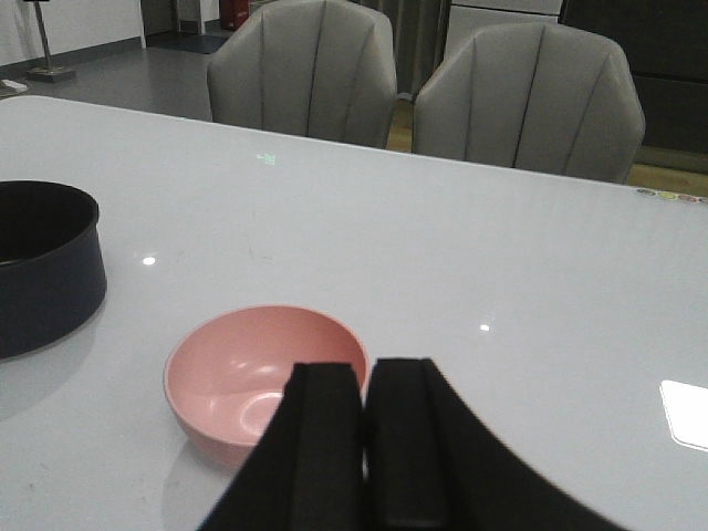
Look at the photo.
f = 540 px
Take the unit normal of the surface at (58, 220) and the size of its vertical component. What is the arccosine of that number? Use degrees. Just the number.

88

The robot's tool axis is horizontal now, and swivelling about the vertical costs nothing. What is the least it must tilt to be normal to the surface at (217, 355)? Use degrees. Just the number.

28

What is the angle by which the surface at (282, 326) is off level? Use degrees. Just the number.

66

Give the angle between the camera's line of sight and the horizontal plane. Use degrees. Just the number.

32

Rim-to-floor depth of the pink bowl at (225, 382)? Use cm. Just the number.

4.8

